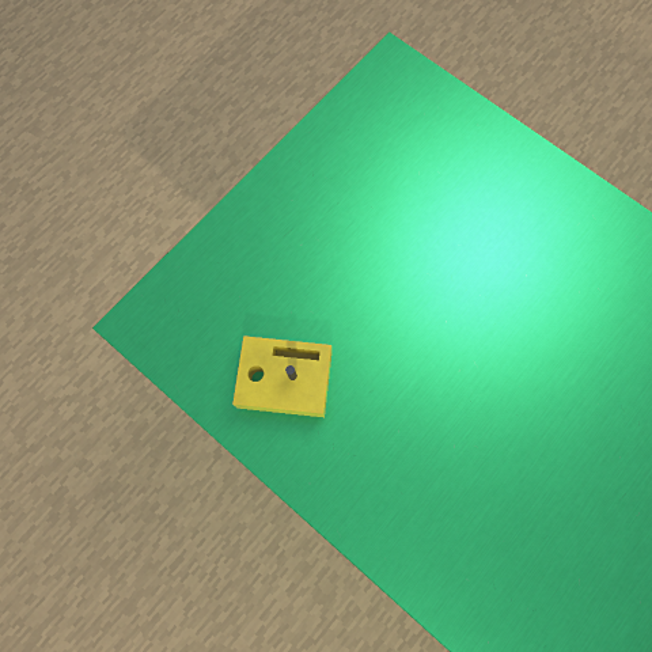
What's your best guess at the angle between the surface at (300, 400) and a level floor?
0°
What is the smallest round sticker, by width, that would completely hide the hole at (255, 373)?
2.7 centimeters
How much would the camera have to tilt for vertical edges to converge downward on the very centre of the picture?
16°
